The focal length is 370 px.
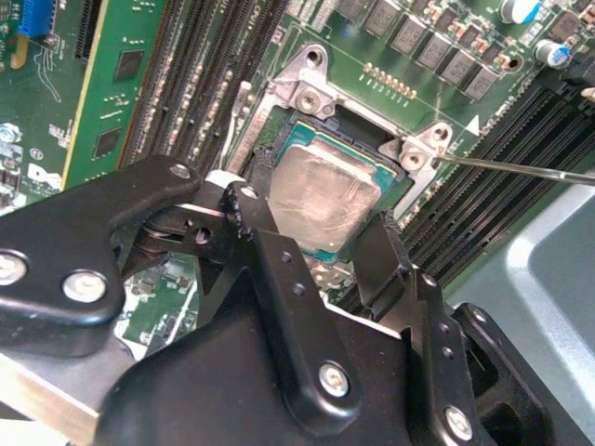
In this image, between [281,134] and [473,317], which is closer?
[473,317]

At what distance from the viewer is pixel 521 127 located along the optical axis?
5.43 inches

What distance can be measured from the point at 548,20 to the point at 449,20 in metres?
0.033

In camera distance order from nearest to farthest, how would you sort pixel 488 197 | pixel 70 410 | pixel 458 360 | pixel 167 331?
pixel 70 410 < pixel 458 360 < pixel 488 197 < pixel 167 331

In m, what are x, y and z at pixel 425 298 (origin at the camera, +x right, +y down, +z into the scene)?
(0.037, 0.022, 0.106)

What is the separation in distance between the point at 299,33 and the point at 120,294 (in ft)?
0.335

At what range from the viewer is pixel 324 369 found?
6.2 cm

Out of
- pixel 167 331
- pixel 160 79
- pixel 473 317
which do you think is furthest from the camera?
pixel 167 331

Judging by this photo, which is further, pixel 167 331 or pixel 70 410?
pixel 167 331

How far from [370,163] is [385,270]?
44 mm

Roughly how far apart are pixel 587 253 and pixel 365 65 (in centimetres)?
11.2

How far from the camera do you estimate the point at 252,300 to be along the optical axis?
0.257ft

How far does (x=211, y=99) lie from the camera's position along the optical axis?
5.31 inches

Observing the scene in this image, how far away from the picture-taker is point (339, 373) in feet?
0.206

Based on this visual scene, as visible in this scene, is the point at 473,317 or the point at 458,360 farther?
the point at 473,317

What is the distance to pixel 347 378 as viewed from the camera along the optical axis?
0.063 m

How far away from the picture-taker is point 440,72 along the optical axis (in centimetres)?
12.5

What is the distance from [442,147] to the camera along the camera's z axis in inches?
5.63

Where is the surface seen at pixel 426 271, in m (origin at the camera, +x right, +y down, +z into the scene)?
(0.063, 0.024, 0.178)

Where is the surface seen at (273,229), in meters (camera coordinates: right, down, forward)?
(-0.006, 0.002, 0.099)

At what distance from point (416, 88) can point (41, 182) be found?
0.160 m

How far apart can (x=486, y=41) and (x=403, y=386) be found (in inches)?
4.44

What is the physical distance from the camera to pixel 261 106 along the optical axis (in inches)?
5.37
